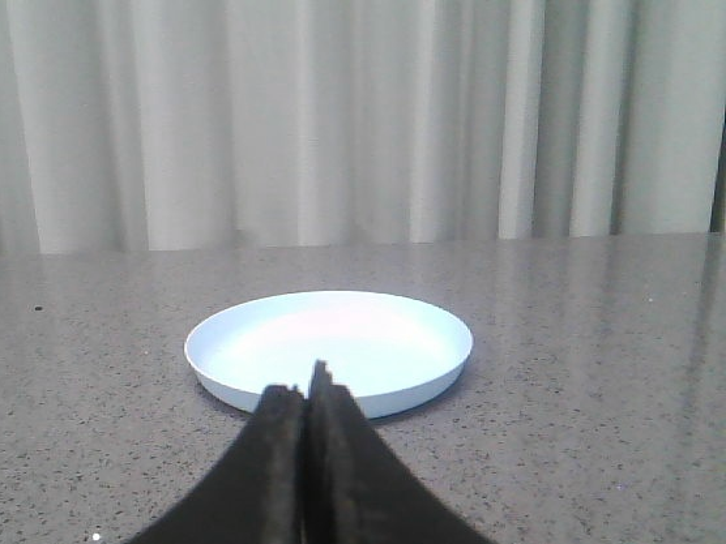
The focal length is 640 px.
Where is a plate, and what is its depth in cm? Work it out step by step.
Position in the image: (396, 348)
Edge pixels: (186, 344), (465, 359)
Size in pixels = √((465 − 186)² + (359 − 344)²) = 279 px
Physical size ≈ 17.8 cm
Depth = focal length × physical size ÷ size in pixels = 640 × 17.8 ÷ 279 = 40.8 cm
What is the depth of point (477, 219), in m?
0.769
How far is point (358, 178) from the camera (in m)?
0.758
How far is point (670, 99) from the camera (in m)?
0.729
